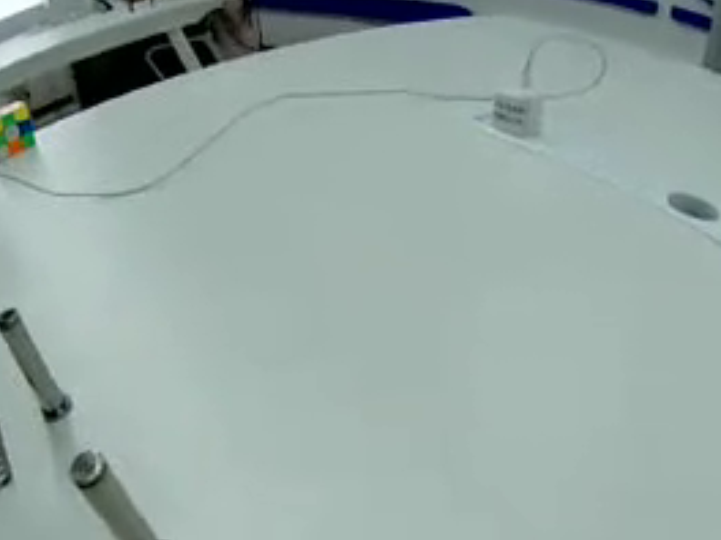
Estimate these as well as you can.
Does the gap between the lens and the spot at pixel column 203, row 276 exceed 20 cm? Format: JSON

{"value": true}

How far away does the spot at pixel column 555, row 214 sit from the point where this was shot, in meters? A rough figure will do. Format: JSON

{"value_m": 0.36}

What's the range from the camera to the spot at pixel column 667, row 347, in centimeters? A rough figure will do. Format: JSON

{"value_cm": 25}

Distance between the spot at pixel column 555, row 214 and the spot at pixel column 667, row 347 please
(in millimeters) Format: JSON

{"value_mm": 133}

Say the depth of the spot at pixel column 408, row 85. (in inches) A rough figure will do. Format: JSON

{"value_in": 24}

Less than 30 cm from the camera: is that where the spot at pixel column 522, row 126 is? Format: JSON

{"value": false}

